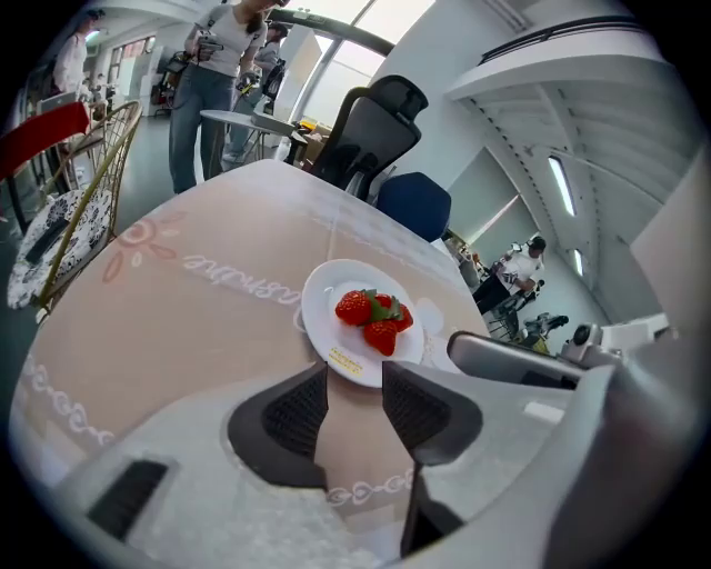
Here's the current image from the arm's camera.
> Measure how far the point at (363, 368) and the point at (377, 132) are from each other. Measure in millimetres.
It's about 985mm.
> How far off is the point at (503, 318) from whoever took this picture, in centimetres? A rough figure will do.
It's 307cm away.
